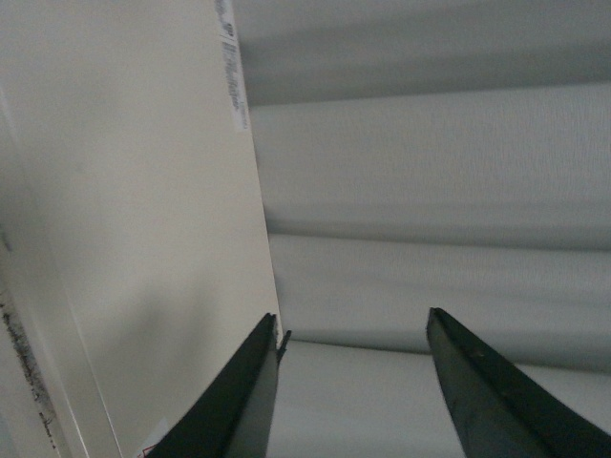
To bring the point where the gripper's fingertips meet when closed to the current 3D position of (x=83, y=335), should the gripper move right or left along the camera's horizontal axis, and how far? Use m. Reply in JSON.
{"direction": "left", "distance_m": 0.086}

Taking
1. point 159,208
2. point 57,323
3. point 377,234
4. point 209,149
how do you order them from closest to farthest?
point 57,323 → point 159,208 → point 209,149 → point 377,234

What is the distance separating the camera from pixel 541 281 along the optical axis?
0.842 feet

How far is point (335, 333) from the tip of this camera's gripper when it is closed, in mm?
230

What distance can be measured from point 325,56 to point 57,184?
196 millimetres

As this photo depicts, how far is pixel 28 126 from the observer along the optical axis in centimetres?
11.6

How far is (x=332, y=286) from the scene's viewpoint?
0.997ft

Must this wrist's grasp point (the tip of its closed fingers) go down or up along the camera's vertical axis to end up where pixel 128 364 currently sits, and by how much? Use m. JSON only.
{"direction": "down", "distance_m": 0.030}

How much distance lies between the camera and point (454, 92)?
0.243 metres

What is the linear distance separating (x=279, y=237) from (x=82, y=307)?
185 mm

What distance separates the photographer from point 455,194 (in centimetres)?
25.0

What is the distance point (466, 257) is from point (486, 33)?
5.60 inches

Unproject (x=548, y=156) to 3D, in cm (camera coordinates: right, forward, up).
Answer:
(14.5, 22.6, 4.6)

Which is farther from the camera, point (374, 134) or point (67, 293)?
point (374, 134)

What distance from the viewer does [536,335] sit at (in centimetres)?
27.2

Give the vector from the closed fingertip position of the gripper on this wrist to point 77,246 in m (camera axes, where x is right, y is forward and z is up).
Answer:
(-0.087, 0.031, 0.018)

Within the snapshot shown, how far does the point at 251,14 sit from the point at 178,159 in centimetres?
13.0

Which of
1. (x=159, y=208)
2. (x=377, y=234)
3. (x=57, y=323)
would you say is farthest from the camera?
(x=377, y=234)

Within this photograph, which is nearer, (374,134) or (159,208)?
(159,208)

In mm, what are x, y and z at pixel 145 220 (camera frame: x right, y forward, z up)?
(-70, 166, 6)

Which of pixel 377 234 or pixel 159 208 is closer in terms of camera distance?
pixel 159 208

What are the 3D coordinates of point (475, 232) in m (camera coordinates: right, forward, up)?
(0.116, 0.259, 0.001)

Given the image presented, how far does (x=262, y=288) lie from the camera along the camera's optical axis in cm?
29.5

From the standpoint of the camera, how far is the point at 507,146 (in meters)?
0.230

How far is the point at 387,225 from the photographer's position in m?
0.277

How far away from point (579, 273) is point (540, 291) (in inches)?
1.00

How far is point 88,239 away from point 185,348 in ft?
0.265
